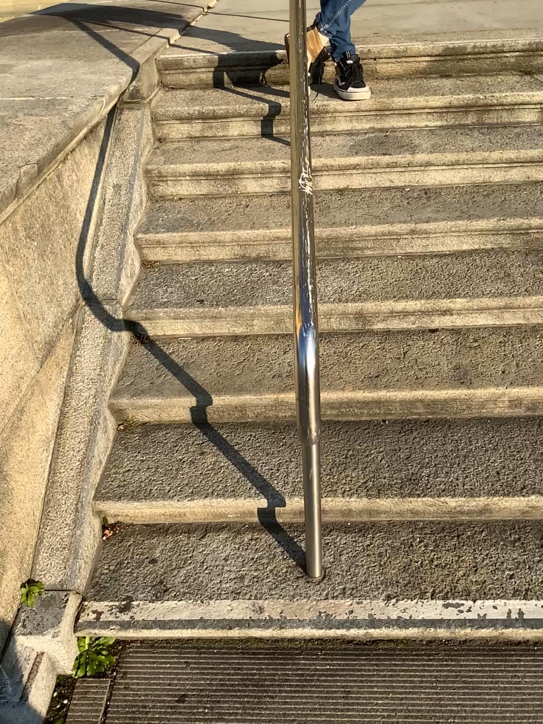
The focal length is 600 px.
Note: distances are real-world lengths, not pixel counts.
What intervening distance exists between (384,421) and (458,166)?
3.64ft

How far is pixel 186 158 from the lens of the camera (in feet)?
8.06

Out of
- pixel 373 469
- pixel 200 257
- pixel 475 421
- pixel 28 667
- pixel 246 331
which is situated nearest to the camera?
pixel 28 667

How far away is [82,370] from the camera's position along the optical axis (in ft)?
6.13

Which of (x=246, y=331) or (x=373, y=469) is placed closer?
(x=373, y=469)

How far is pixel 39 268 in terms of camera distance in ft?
5.49

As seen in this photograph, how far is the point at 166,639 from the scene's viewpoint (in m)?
1.63

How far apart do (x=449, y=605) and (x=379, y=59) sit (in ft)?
7.91

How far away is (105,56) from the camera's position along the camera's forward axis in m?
2.50

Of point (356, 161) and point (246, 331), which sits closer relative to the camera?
point (246, 331)

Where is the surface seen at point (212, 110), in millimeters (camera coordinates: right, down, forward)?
(-248, -1041, 2559)

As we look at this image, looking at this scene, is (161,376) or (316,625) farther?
(161,376)

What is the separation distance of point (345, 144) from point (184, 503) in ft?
5.19

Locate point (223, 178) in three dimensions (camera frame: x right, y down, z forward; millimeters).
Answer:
(-189, -709, 2414)

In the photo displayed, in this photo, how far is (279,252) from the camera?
2.24 metres

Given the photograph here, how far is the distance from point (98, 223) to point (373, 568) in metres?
1.42

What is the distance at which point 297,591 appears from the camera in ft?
5.17

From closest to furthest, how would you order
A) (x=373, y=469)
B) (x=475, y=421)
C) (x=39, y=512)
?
(x=39, y=512) < (x=373, y=469) < (x=475, y=421)

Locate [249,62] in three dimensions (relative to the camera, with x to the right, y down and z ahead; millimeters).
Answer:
(-99, -1347, 2764)

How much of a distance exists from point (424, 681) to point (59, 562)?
0.99m

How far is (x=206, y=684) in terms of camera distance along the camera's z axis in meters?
1.51

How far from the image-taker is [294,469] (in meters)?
1.75

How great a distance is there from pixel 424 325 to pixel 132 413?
1.00m
